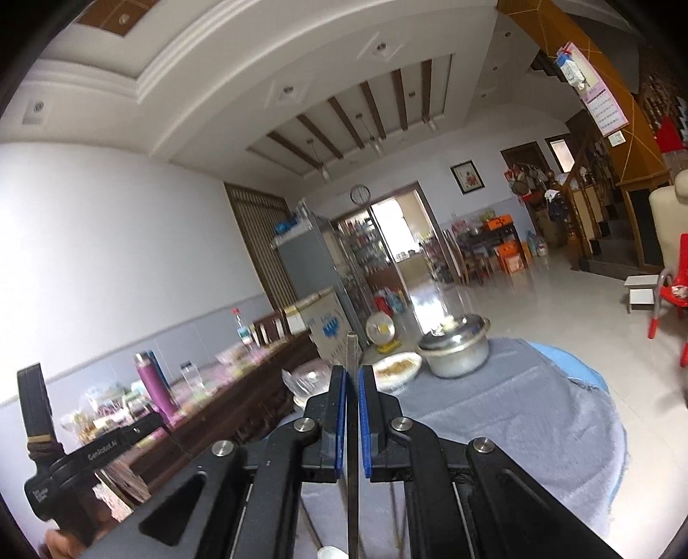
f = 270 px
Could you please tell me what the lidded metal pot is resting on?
The cloth-covered table.
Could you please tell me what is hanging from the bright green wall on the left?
The wall is white, not green, and looks mostly bare.
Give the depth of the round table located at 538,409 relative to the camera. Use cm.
37 centimeters
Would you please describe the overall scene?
This is a spacious home interior with a glossy pale floor, a decorated ceiling with wooden beams, and a staircase on the right. A cloth-covered table stands in front of the black gripper jaws, and a dark wooden sideboard holding various items is on the left. Further back there are a fridge, a doorway and more furniture.
